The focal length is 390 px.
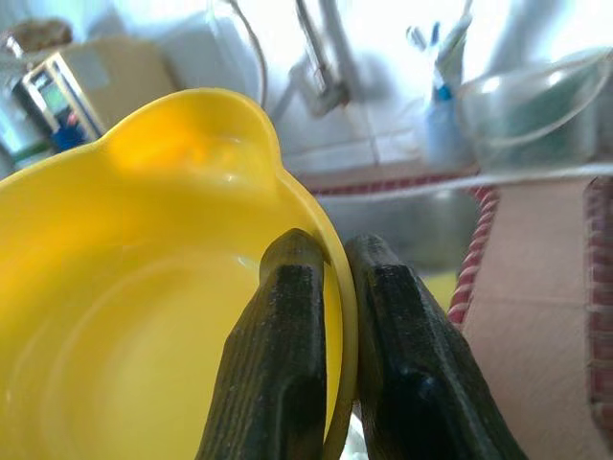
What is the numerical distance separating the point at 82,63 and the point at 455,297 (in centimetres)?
54.4

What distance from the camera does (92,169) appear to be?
12.4 cm

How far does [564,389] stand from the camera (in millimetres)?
182

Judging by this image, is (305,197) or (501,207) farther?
(501,207)

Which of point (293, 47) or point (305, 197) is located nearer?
point (305, 197)

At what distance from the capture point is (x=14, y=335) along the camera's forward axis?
0.427 ft

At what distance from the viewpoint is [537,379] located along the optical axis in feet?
0.627

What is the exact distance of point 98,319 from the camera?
0.468 ft

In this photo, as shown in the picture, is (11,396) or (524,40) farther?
(524,40)

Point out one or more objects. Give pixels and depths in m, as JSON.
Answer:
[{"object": "yellow bowl", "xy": [145, 307], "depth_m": 0.144}]

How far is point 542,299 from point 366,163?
348mm

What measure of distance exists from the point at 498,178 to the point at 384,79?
197 mm

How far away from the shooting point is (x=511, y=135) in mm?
332

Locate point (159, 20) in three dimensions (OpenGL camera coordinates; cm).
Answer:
(-23.3, 31.9, -61.0)

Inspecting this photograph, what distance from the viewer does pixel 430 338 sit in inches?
2.42

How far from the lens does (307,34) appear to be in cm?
46.8

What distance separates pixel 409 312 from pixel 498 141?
327 mm

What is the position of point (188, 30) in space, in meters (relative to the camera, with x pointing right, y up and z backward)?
(-0.182, 0.295, -0.591)
